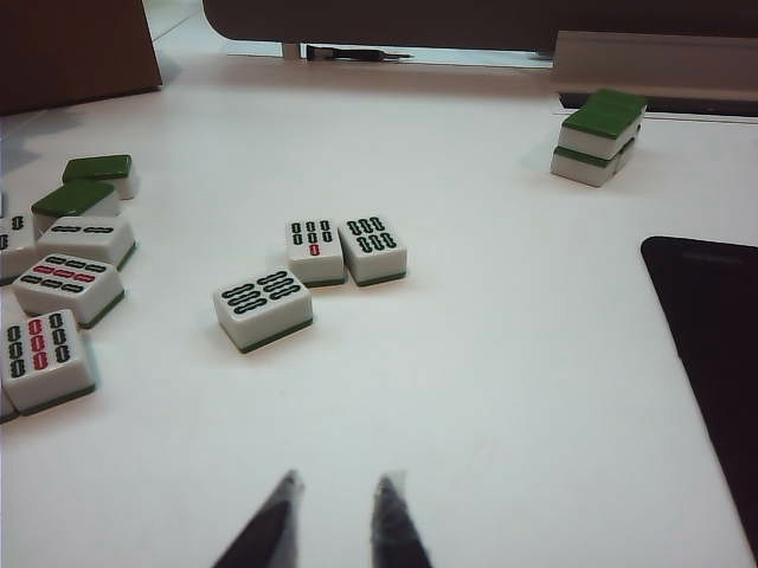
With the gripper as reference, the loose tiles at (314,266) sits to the left.
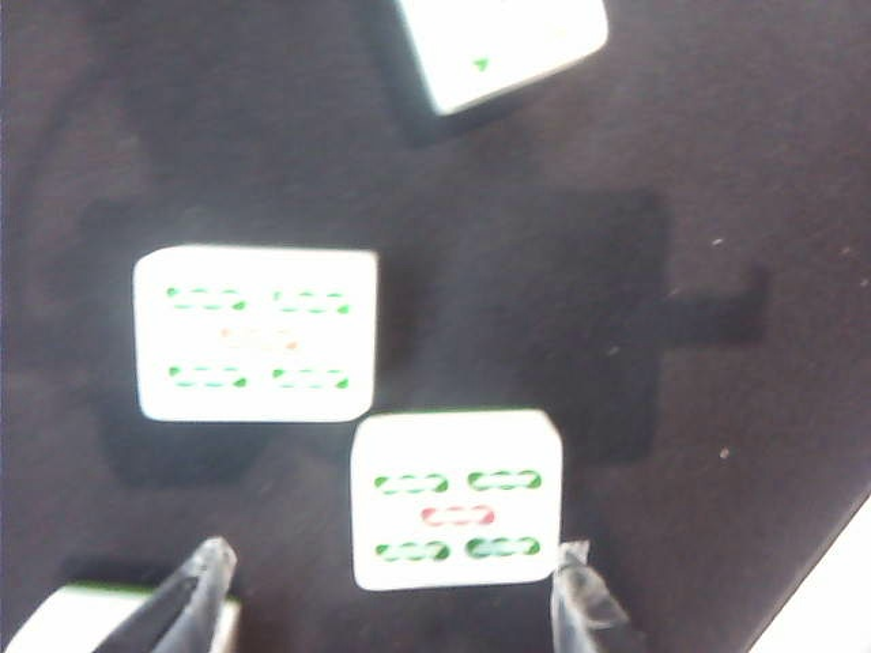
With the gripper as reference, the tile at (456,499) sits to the right.
